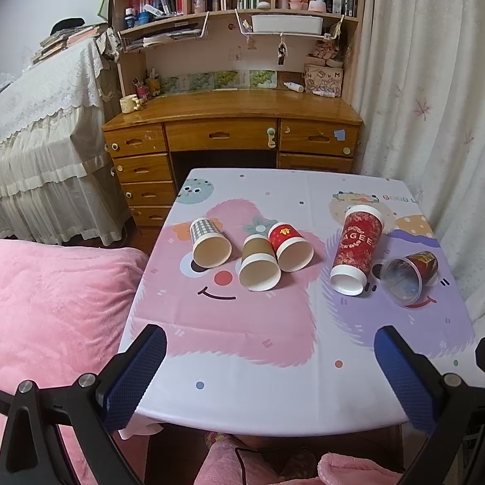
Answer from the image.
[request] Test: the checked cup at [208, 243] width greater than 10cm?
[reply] nope
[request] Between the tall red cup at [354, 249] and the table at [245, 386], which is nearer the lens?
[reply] table
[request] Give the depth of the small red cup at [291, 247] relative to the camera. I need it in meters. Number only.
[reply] 0.463
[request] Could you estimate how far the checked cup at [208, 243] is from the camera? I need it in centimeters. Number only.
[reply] 46.8
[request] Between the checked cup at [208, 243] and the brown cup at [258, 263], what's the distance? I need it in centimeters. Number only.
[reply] 10.8
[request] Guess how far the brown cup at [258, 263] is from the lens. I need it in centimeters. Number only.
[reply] 43.3
